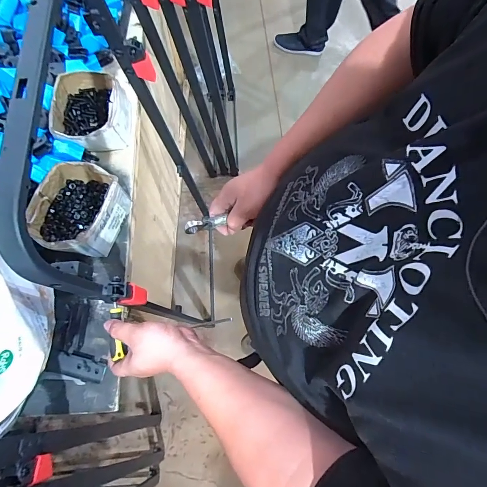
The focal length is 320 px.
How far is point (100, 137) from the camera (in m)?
0.669
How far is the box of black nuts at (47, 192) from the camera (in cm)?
63.2
